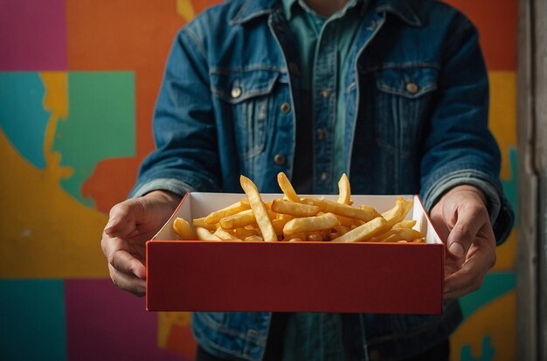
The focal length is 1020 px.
how long is the thing, the golden french fry located at (342, 209)
Measure in feet. Just the number.
0.3
Please check if the golden french fry located at (342, 209)'s width goes beyond 0.1 feet.
no
From where this photo was taken, how far away is the jacket sleeve located at (464, 130) in feet? Just the number.
5.1
What's the z-distance of the pile of fries located at (301, 219) from the camera in feet? Just the number.
3.9
I'm curious how long the cardboard box located at (295, 269) is. Measure in feet. Just the number.
1.1
How far from the camera would you say the golden french fry located at (342, 209) is in feet? Just the number.
4.1
Find the distance between the cardboard box located at (295, 269) and the camera. Measure in feet. Just the number.
3.8
